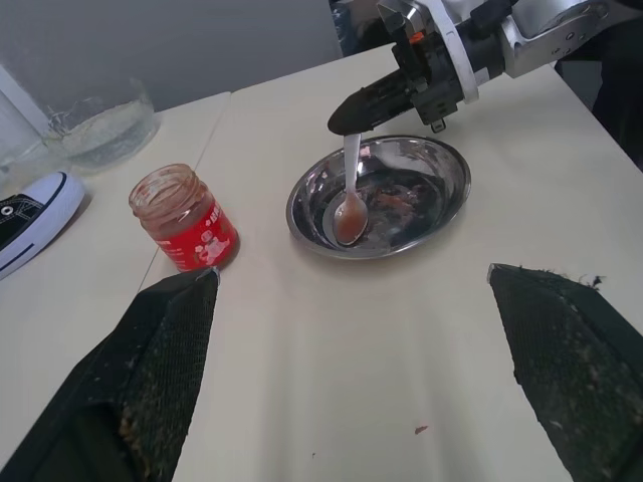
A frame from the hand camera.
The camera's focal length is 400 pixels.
Nearer to camera: the spot at pixel (x=118, y=364), or the spot at pixel (x=22, y=218)?
1: the spot at pixel (x=118, y=364)
2: the spot at pixel (x=22, y=218)
Answer: 1
closer to camera: the spot at pixel (x=460, y=65) or the spot at pixel (x=326, y=217)?
1: the spot at pixel (x=326, y=217)
2: the spot at pixel (x=460, y=65)
Answer: 2
Camera distance of the spot at pixel (x=483, y=36)?
1: 51.8 inches
2: 4.9 inches
3: 23.6 inches
4: 10.8 inches
Answer: 4
Is distance camera to the spot at pixel (x=344, y=237) smaller than 27 inches?
1: No
2: Yes
Answer: 2
Tell me the distance from the viewpoint to the spot at pixel (x=585, y=413).
1: 2.6 inches
2: 1.5 inches
Answer: 1
how far is it the spot at pixel (x=585, y=413) to the spot at pixel (x=483, y=36)
1: 62.2 inches
2: 34.9 inches
3: 11.0 inches
4: 19.6 inches
Answer: 3
